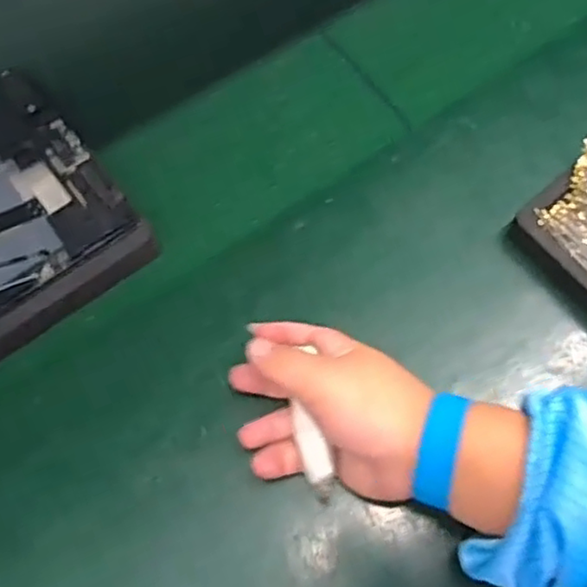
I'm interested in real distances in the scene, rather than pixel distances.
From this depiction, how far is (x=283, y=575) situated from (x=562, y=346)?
0.212 meters

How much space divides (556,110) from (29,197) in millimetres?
356

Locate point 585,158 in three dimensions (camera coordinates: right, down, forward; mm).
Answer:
(189, -87, 400)

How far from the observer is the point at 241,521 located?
362 millimetres

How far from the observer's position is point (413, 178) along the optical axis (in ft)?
1.421

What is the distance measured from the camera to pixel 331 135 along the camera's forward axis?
0.460 meters

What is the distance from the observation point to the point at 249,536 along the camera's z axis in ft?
1.182

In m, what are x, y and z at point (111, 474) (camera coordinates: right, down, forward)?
(-0.099, 0.102, 0.380)

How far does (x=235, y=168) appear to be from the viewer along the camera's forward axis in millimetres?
469

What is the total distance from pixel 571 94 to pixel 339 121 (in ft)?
0.553

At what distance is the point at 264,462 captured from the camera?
1.154ft

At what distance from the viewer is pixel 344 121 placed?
46.2cm

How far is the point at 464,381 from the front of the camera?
38.0 centimetres

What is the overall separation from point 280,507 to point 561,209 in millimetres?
252

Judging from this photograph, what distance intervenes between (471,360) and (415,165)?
0.140 meters

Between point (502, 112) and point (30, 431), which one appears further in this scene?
point (502, 112)

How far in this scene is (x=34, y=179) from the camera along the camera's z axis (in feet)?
1.436

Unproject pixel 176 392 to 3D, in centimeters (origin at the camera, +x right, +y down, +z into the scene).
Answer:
(-6.6, 5.9, 39.4)

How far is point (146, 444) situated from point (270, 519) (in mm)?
83
